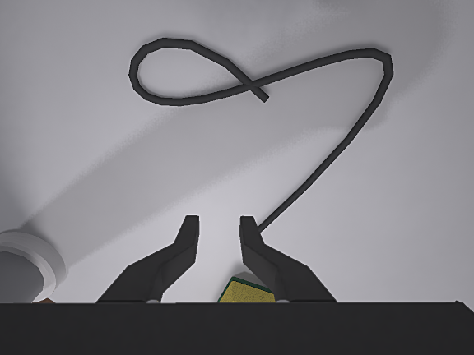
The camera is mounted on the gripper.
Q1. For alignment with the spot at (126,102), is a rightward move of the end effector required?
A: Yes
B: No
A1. B: No

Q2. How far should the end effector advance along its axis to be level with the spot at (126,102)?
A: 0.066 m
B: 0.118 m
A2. B: 0.118 m

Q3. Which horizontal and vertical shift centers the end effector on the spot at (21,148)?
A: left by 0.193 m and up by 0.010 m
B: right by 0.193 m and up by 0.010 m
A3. A: left by 0.193 m and up by 0.010 m

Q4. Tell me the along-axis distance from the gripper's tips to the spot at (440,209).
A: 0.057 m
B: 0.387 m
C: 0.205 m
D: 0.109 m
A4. D: 0.109 m

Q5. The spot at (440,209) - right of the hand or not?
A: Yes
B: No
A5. A: Yes

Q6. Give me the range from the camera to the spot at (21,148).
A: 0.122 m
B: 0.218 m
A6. B: 0.218 m

